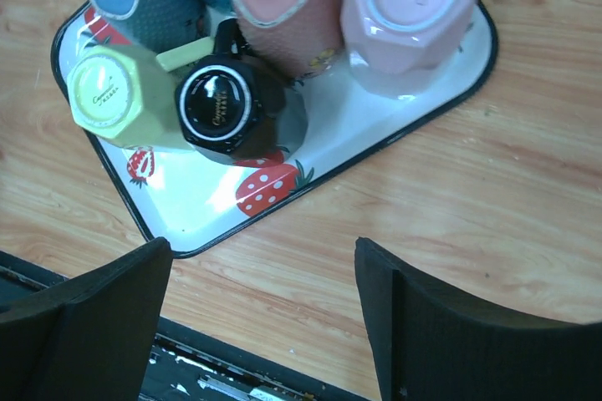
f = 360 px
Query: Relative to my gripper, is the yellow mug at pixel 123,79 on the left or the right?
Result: left
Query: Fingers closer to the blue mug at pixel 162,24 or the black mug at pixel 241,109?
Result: the black mug
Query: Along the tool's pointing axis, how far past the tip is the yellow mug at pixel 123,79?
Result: 13.2 centimeters
